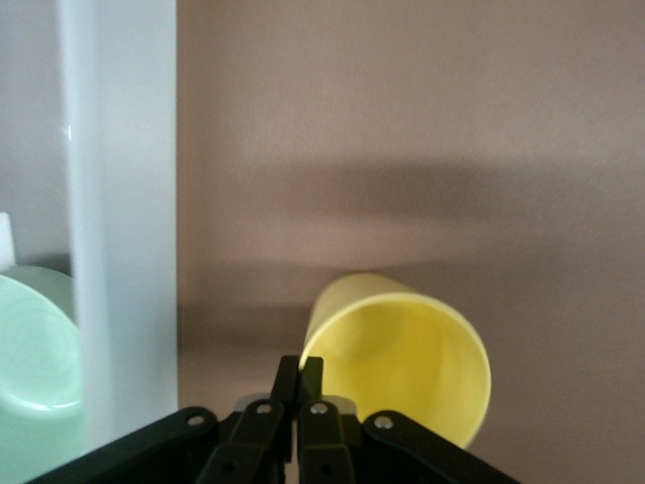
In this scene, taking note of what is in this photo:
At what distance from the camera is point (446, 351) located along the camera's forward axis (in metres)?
0.190

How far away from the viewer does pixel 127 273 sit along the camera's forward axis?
0.155m

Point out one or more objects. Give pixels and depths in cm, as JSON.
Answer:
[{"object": "cup", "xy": [403, 353], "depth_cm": 21.9}, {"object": "mint-green bowl", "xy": [35, 348], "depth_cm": 22.9}]

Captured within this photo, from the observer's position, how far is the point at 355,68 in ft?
0.662

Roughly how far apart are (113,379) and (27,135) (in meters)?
0.148

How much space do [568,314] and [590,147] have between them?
9.6cm

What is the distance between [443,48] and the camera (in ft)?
0.657

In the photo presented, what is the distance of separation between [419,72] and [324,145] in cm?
6.2

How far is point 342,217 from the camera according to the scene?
218mm

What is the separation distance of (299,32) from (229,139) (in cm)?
6.5

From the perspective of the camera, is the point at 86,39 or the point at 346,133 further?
the point at 346,133

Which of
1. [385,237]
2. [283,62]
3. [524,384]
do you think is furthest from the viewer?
[524,384]

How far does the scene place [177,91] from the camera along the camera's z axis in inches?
7.99

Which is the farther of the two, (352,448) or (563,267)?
(563,267)

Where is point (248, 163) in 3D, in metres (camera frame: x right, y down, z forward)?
(-0.042, -0.045, 0.211)

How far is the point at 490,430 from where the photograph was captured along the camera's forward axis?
24.8cm

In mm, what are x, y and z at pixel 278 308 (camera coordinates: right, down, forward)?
(-28, 36, 229)

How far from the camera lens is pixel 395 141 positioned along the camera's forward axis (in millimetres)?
210
